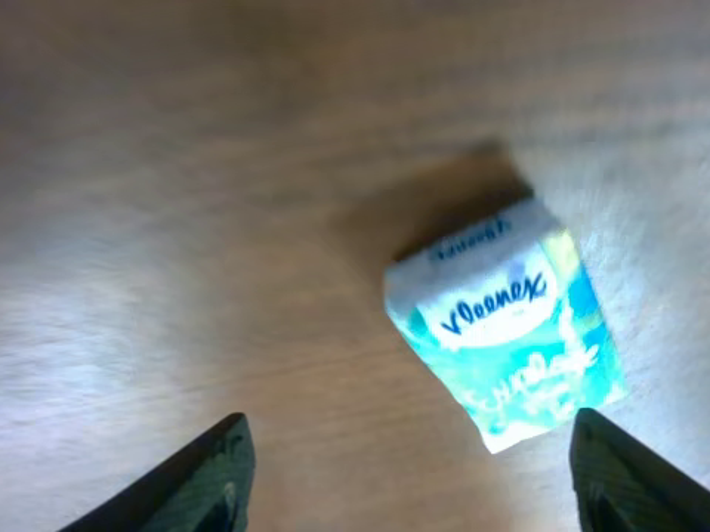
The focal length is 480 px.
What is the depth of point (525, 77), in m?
0.121
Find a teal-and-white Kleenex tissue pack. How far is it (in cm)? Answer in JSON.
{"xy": [491, 303], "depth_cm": 12.6}
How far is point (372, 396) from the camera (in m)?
0.185
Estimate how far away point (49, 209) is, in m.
0.121
